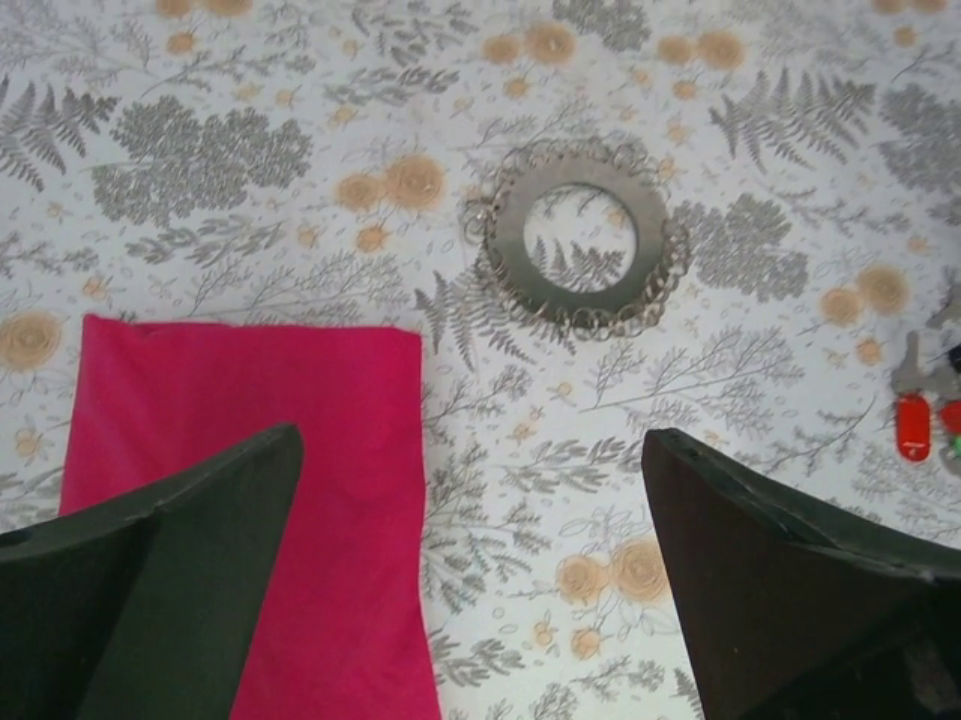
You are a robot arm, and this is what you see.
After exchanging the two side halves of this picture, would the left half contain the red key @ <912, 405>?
yes
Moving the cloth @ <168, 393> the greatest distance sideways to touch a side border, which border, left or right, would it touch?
right
